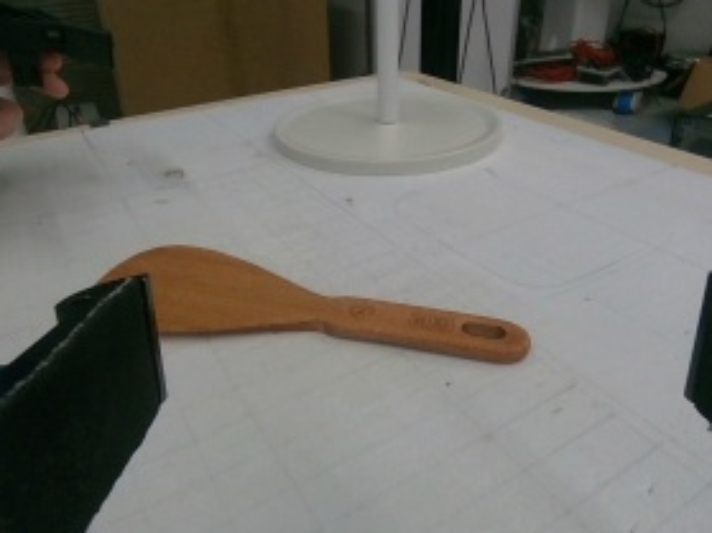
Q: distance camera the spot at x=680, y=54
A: 2.990 m
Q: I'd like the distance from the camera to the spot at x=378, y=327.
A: 0.254 m
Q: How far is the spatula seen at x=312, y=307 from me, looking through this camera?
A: 0.270 m
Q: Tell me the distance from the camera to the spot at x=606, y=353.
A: 0.242 m
